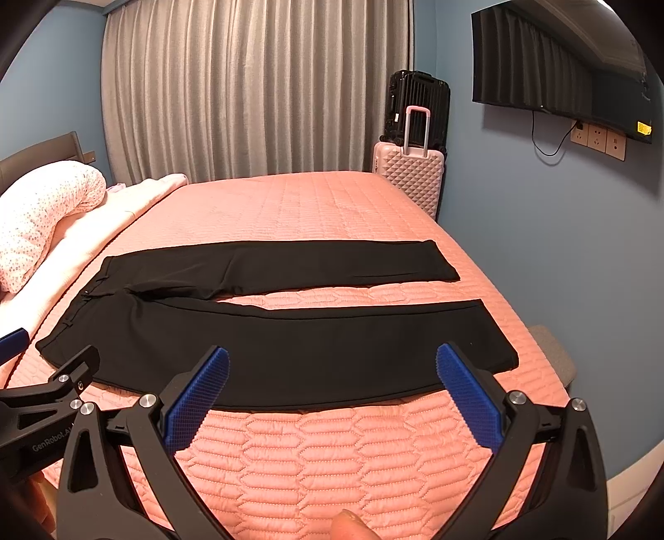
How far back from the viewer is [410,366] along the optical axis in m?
0.337

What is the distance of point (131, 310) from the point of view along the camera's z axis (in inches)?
15.31

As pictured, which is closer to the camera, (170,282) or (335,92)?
(170,282)

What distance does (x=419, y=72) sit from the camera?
1167 millimetres

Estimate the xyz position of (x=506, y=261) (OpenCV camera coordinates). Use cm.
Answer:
(86.4, -5.0, 103.1)

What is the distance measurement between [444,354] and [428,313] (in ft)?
1.151

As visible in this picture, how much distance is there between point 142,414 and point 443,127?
5.873ft

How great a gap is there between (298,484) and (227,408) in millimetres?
134

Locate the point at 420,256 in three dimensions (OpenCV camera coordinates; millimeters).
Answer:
(221, -36, 597)

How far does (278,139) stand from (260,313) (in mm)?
1552

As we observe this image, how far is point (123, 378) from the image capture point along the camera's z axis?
272 millimetres

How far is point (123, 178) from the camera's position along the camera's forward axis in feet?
5.211

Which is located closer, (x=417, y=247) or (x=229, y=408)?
(x=229, y=408)

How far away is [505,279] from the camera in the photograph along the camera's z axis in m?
1.049

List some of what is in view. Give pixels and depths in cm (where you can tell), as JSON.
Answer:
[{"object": "pink suitcase", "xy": [411, 179], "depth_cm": 146.5}, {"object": "television", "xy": [560, 62]}, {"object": "grey curtains", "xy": [257, 87], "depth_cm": 133.3}, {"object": "black suitcase", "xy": [420, 100], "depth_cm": 123.4}]

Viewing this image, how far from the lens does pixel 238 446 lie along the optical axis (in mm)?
236

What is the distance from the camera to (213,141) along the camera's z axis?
1535 millimetres

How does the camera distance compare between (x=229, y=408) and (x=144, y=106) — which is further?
(x=144, y=106)
